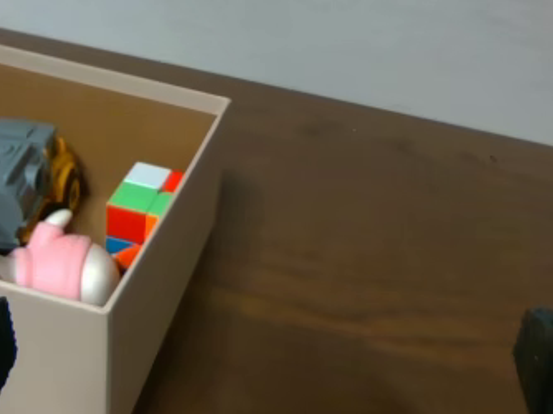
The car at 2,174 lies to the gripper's left.
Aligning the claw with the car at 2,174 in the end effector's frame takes 0.137 meters left and 0.060 meters down.
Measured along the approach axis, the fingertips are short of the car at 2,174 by 0.178 meters.
